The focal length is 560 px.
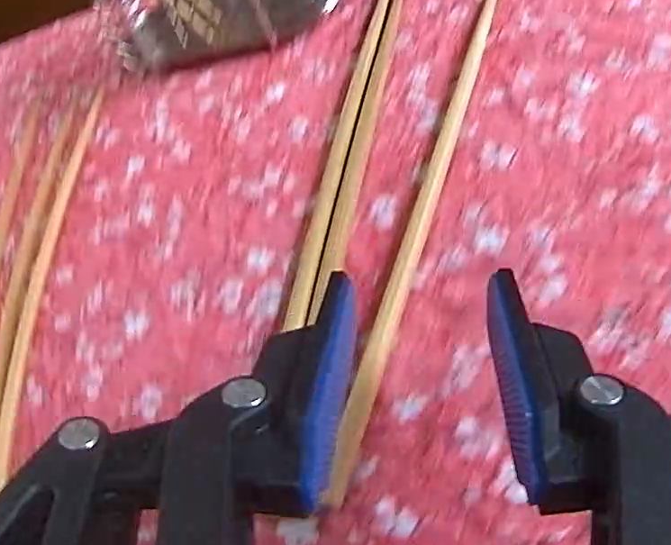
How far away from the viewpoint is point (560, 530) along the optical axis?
11.4cm

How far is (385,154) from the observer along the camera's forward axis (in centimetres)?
19.7

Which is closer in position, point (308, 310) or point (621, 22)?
point (308, 310)

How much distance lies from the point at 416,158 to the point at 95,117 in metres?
0.182

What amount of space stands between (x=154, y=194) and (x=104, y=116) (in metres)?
0.086

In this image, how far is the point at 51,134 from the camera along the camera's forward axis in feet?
0.923

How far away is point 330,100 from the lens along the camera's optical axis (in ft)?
0.737

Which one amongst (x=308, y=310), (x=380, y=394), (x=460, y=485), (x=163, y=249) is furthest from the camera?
(x=163, y=249)

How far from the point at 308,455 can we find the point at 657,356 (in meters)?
0.101

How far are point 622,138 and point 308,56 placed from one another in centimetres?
15.1

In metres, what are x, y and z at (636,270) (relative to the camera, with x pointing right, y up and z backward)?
(0.085, -0.002, -0.143)

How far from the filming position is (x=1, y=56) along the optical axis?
0.394m

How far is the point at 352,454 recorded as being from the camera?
141mm

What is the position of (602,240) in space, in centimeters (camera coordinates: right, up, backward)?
(7.9, 0.7, -15.2)

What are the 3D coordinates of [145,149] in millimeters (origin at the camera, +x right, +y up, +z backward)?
(-89, 53, -243)

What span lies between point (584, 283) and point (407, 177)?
0.236 feet

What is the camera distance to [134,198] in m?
0.225

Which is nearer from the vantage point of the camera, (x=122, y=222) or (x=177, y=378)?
(x=177, y=378)

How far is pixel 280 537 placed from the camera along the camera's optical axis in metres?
0.134

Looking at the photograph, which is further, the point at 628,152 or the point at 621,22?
the point at 621,22

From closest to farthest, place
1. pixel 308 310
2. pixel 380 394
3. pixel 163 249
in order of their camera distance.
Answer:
1. pixel 380 394
2. pixel 308 310
3. pixel 163 249

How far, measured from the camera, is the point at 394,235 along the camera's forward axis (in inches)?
6.94

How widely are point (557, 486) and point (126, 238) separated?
7.37 inches
